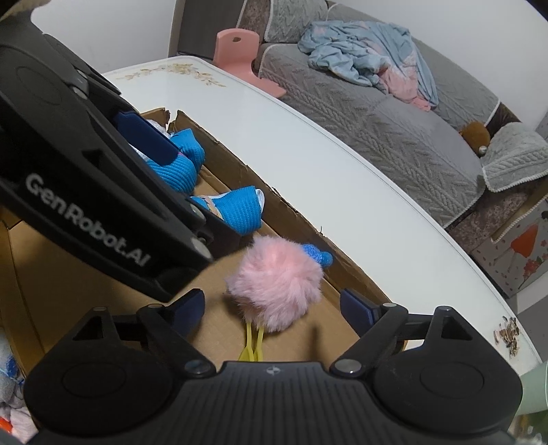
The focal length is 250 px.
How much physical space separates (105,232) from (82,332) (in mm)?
43

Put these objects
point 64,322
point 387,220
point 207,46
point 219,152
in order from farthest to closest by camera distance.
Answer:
point 207,46
point 387,220
point 219,152
point 64,322

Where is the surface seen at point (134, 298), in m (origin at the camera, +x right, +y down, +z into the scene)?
(-0.104, 0.049, 0.170)

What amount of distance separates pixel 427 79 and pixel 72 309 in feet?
5.275

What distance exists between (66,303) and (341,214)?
29.2 centimetres

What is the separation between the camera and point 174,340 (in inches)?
2.73

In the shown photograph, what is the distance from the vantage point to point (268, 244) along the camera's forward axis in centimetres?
17.1

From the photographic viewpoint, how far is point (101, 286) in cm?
16.6

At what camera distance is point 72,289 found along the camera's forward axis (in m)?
0.155

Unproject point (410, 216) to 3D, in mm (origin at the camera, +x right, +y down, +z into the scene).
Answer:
(200, -27, 328)

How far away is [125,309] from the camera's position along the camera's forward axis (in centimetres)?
16.3

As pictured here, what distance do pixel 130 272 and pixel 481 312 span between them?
409 millimetres

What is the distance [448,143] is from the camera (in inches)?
33.20

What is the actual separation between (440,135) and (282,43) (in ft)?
2.970

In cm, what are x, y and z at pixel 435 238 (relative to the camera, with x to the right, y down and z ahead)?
(24.0, 0.5, 31.8)

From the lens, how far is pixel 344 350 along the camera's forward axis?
189 millimetres

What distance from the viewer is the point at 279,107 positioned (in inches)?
16.07

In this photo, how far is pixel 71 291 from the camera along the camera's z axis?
0.154 m

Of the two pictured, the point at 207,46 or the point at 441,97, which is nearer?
the point at 441,97

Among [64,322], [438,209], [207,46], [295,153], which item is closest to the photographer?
[64,322]

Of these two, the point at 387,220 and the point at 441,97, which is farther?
the point at 441,97

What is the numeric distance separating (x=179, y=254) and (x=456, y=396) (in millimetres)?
83

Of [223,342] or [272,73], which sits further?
[272,73]
